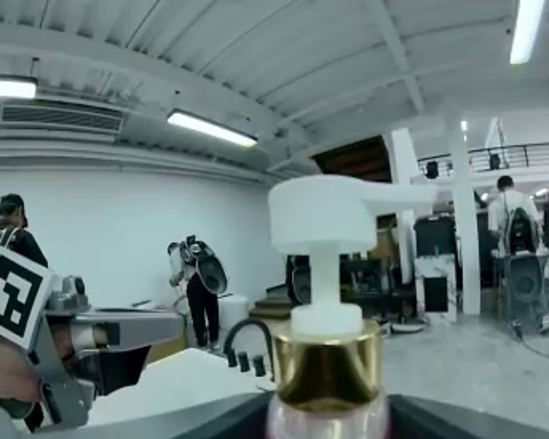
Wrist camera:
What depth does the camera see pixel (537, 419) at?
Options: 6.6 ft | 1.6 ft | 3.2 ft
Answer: 1.6 ft
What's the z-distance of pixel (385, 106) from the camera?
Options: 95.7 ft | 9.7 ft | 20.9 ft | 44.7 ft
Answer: 9.7 ft
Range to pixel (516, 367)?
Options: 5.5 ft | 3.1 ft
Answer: 3.1 ft
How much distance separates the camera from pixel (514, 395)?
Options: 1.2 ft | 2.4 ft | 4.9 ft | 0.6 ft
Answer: 2.4 ft
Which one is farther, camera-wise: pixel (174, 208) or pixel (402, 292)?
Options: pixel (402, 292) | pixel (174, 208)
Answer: pixel (174, 208)
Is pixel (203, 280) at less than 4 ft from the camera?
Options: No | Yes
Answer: No
